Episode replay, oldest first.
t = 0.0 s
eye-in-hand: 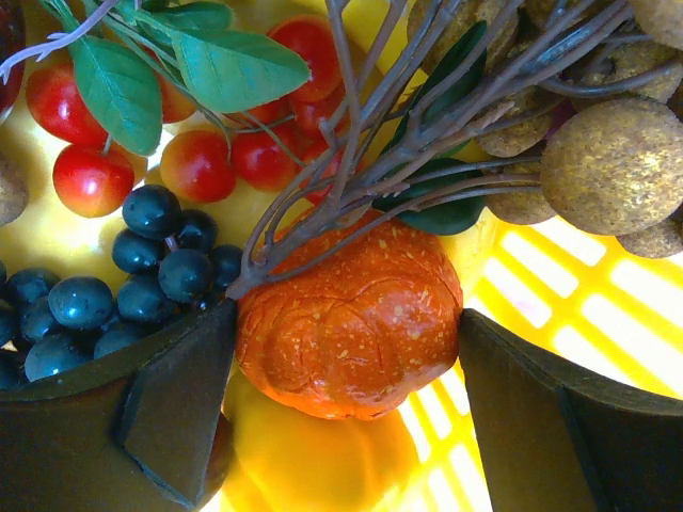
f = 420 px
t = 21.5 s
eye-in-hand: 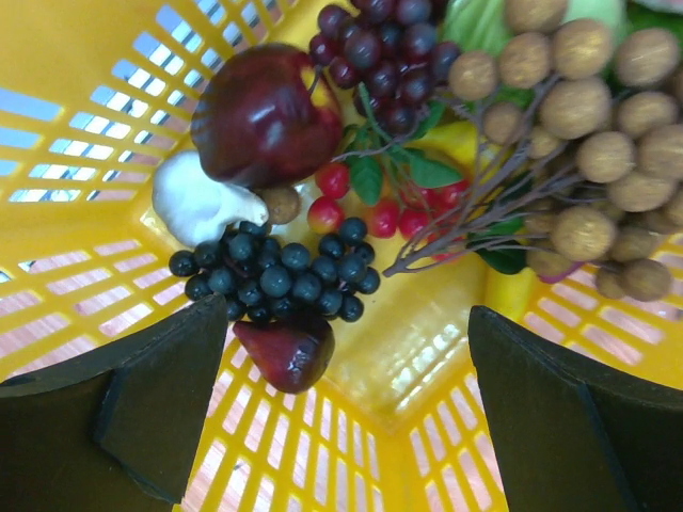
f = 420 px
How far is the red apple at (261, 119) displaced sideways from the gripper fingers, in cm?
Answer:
Looks like 4.6cm to the left.
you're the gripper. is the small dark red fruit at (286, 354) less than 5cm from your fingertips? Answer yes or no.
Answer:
No.
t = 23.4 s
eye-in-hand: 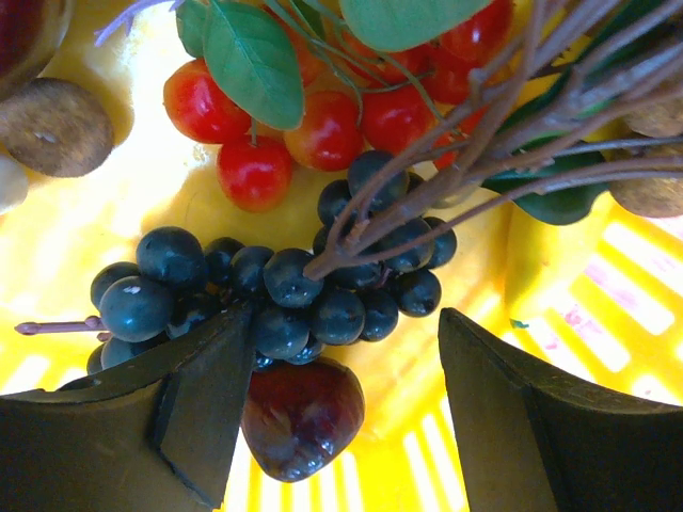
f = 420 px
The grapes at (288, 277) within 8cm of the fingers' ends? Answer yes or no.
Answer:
Yes.
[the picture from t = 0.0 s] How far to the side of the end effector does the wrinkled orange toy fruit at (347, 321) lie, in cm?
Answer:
0.1cm to the right, more or less.
